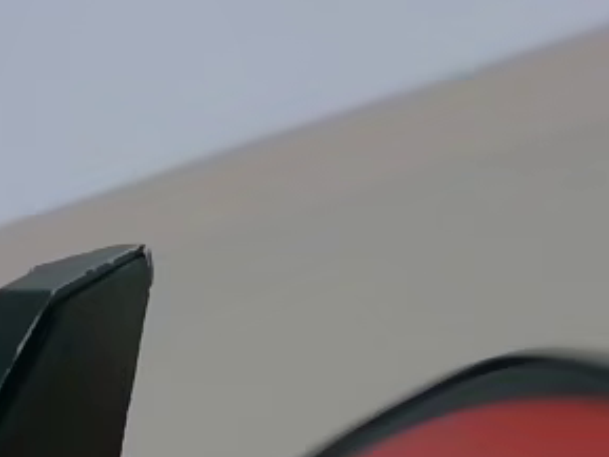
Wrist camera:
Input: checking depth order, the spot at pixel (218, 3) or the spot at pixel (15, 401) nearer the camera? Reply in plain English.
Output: the spot at pixel (15, 401)
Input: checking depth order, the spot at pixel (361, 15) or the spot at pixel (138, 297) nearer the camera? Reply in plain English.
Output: the spot at pixel (138, 297)
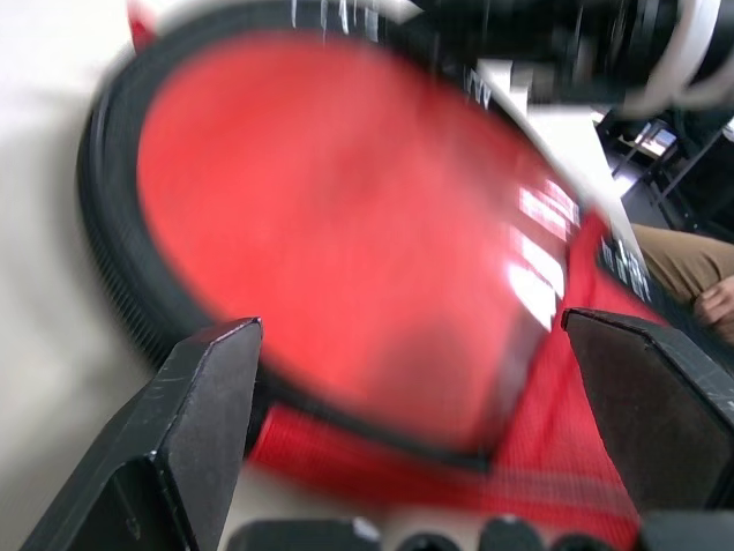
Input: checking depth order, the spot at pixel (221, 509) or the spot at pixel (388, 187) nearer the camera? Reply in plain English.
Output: the spot at pixel (221, 509)
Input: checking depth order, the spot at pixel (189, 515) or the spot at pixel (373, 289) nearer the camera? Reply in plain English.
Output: the spot at pixel (189, 515)
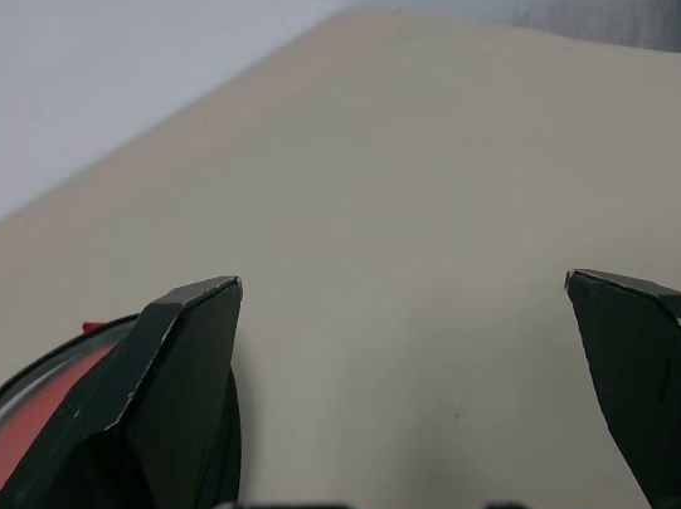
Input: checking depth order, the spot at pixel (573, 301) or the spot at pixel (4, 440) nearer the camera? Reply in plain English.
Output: the spot at pixel (573, 301)
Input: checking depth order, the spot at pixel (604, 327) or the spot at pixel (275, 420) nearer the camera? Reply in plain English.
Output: the spot at pixel (604, 327)
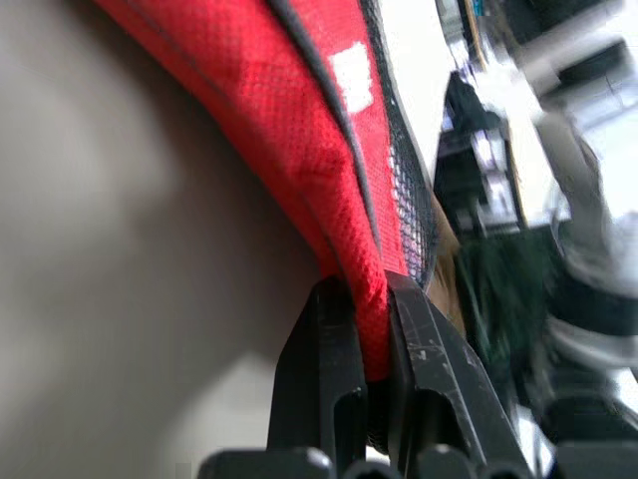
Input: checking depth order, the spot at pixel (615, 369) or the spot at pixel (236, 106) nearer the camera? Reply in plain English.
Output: the spot at pixel (236, 106)
